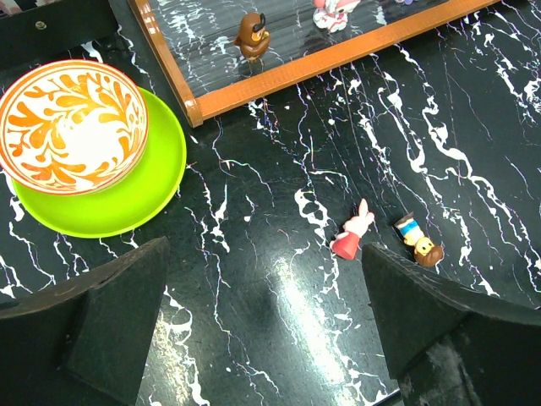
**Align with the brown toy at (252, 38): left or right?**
Left

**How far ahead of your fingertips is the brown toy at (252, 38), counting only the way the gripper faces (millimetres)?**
226 mm

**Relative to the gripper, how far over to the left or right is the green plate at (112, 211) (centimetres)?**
14.3 cm left

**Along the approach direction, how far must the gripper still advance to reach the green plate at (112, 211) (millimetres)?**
106 mm

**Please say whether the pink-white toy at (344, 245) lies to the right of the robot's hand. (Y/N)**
Y

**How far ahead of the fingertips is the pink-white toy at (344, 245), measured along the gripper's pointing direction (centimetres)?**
8.3 cm

